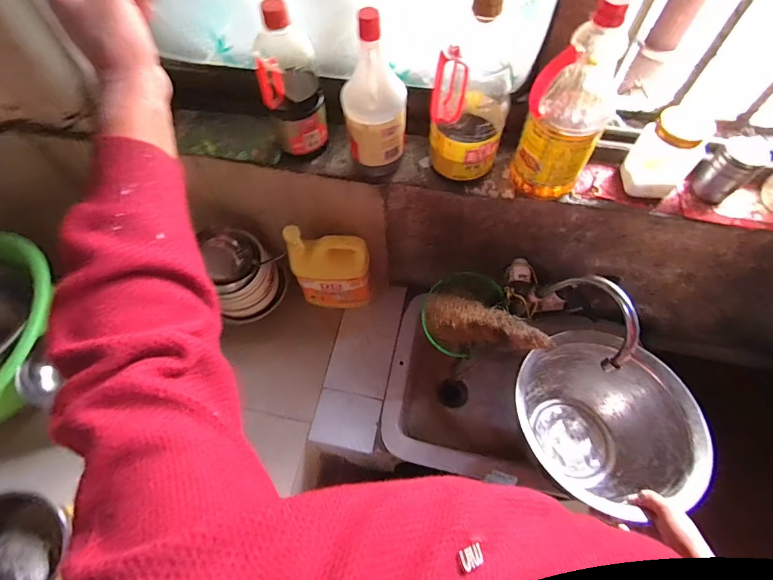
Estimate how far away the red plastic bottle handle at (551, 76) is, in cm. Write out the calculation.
Edge pixels: (574, 46), (529, 111)
True size ~ 9.4 cm
Size in pixels = sqrt((574 - 529)**2 + (111 - 46)**2) = 79 px
Focal length ~ 400 px
Distance from the camera = focal length * true size / size in pixels = 400 * 9.4 / 79 = 47.6 cm
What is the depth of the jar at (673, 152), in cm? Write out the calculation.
Edge pixels: (701, 110), (629, 196)
True size ~ 16.1 cm
Size in pixels = sqrt((701 - 629)**2 + (196 - 110)**2) = 112 px
Distance from the camera = focal length * true size / size in pixels = 400 * 16.1 / 112 = 57.5 cm
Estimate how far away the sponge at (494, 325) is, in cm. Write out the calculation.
Edge pixels: (424, 311), (551, 343)
True size ~ 22.5 cm
Size in pixels = sqrt((551 - 424)**2 + (343 - 311)**2) = 131 px
Distance from the camera = focal length * true size / size in pixels = 400 * 22.5 / 131 = 68.7 cm
